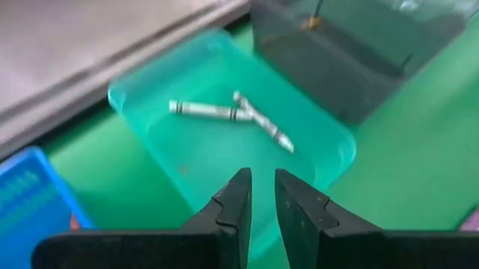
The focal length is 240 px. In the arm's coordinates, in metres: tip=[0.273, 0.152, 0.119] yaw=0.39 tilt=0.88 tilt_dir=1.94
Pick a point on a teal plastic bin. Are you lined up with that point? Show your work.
Teal plastic bin: pixel (202, 148)
Going straight down, the gripper lands at: (250, 229)
Gap right in the image ~ -0.050 m
Gap up in the image ~ 0.080 m
Image right, in the arm's axes = (cos(yaw), sin(yaw)) = (cos(0.39), sin(0.39)) = (0.925, 0.380)
Image up, in the arm's axes = (-sin(yaw), cos(yaw)) = (-0.380, 0.925)
Move = gap right * image right + gap up * image up = -0.050 * (0.925, 0.380) + 0.080 * (-0.380, 0.925) = (-0.077, 0.055) m
Target = tip + move = (0.273, 0.152) + (-0.077, 0.055) = (0.196, 0.207) m
Length of the move = sqrt((-0.077)**2 + 0.055**2) = 0.095 m
Lined up (within 0.02 m)? 0.095 >= 0.02, so no
